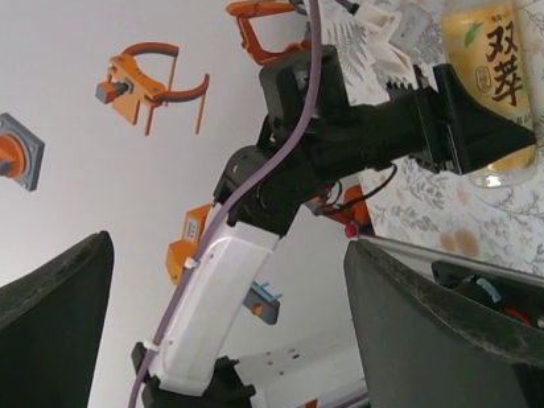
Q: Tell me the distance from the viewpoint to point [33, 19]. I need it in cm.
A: 75.9 centimetres
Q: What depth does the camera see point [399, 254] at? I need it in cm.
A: 86.2 centimetres
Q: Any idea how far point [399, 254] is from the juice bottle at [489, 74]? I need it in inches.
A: 16.8 inches
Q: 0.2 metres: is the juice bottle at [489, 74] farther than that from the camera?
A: yes
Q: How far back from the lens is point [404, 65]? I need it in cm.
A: 46.4 centimetres
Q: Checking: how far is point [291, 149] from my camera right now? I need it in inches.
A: 17.7 inches
